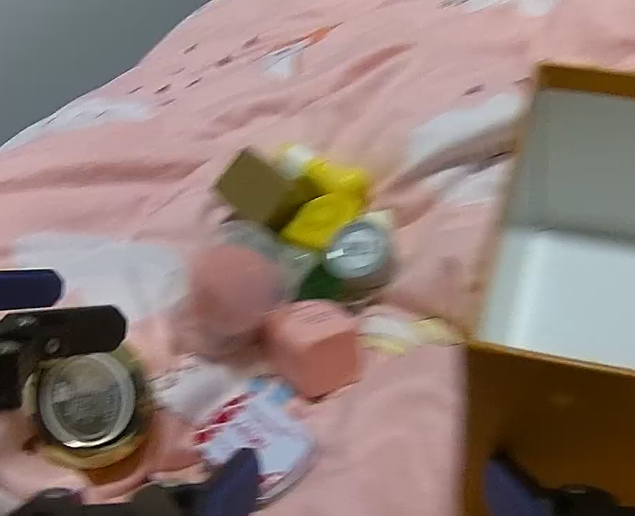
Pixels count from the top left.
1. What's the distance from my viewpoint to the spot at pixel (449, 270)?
About 0.313 meters from the camera.
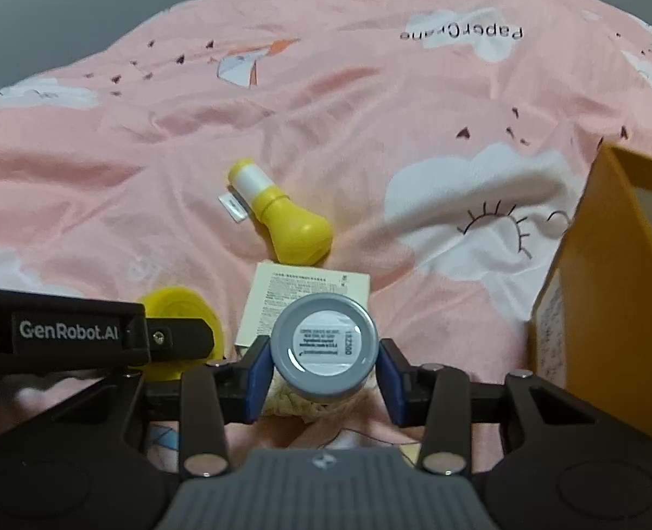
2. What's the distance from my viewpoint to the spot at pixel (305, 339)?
About 0.136 meters from the camera.
